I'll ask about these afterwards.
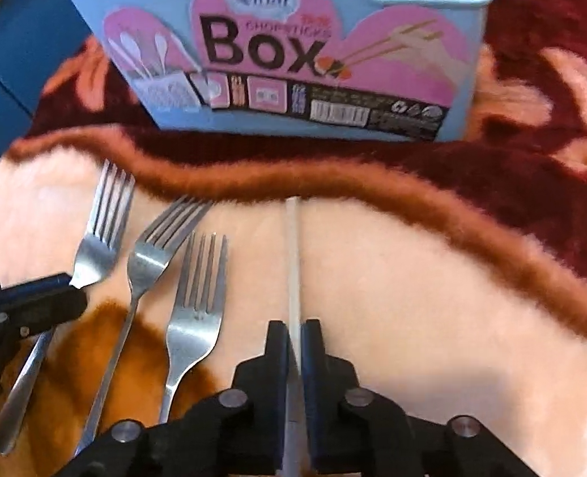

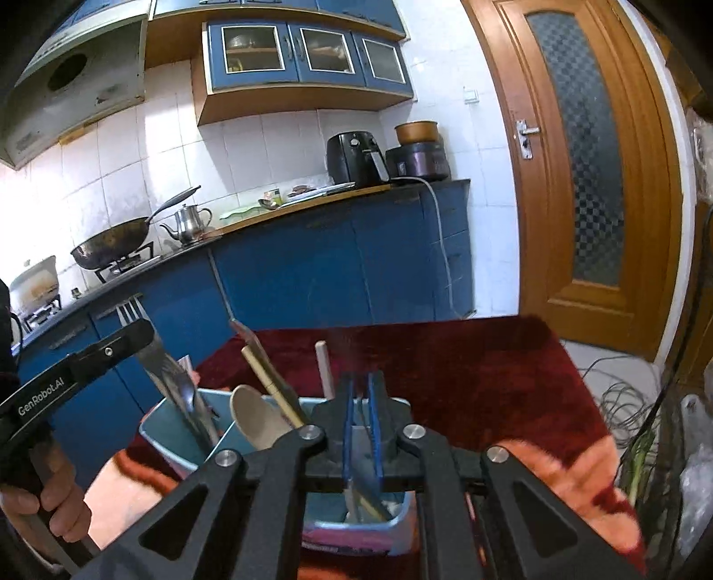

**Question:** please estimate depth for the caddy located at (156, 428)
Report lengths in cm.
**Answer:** 15.6 cm

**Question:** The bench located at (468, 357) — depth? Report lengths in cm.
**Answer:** 31.4 cm

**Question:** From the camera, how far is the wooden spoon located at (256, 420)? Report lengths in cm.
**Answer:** 13.0 cm

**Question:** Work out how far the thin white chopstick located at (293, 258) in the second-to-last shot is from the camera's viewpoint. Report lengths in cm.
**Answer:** 13.7 cm

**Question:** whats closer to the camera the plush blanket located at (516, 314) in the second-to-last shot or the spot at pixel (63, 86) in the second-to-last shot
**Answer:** the plush blanket located at (516, 314) in the second-to-last shot

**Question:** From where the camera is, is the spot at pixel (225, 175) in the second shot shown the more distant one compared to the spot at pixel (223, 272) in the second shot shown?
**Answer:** yes

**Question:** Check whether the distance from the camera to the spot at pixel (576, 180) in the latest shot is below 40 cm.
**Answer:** no

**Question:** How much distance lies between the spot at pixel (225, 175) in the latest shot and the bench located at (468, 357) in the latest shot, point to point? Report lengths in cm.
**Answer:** 118.7 cm

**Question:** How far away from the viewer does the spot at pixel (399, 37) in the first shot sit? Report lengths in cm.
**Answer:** 10.7 cm

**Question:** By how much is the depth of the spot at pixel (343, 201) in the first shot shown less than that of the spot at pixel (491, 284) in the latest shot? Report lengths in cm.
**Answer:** 125.3 cm

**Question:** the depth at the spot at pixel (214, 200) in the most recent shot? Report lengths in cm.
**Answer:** 99.9 cm

